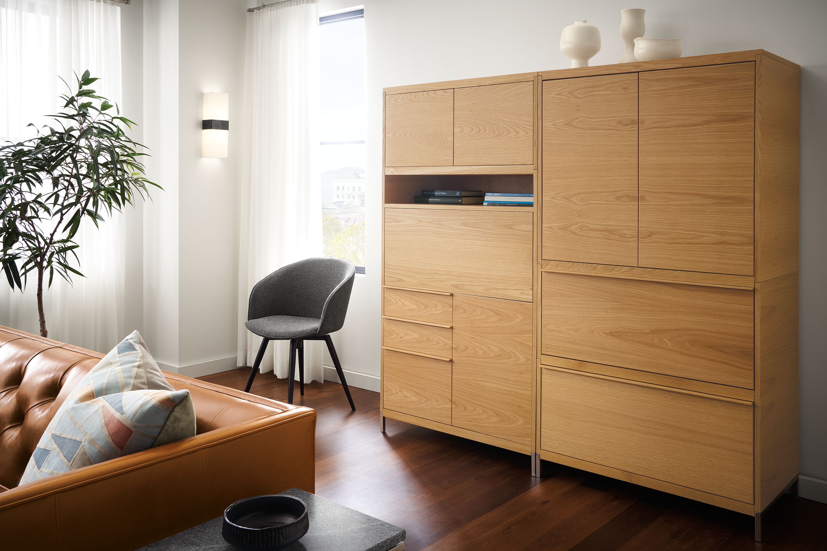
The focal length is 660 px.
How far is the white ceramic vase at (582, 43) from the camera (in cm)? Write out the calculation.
Opposite edges: (580, 21), (580, 67)
Physical size ~ 20.4 cm
Size in the image = 67 - 21 = 46 px
Distance = focal length * physical size / size in the image = 660 * 20.4 / 46 = 292.7 cm
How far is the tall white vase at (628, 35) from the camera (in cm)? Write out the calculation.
Opposite edges: (633, 8), (631, 62)
Physical size ~ 22.8 cm
Size in the image = sqrt((633 - 631)**2 + (62 - 8)**2) = 54 px
Distance = focal length * physical size / size in the image = 660 * 22.8 / 54 = 278.7 cm
